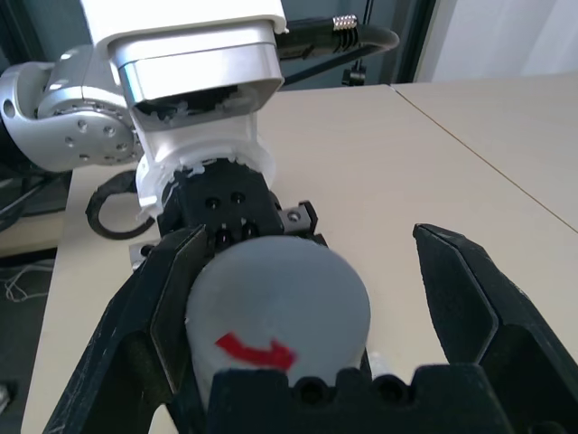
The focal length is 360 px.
Is the surface at (564, 233) further back in the scene than the surface at (41, 358)? Answer: yes
Estimate the distance from the camera to the surface at (573, 161). Measure in centimeters. Answer: 58
Between the surface at (493, 343) and the surface at (426, 36), which is further from where the shot was taken? Answer: surface at (426, 36)
Compare the surface at (429, 266) with the surface at (565, 258): which one is closer to the camera? Answer: surface at (429, 266)
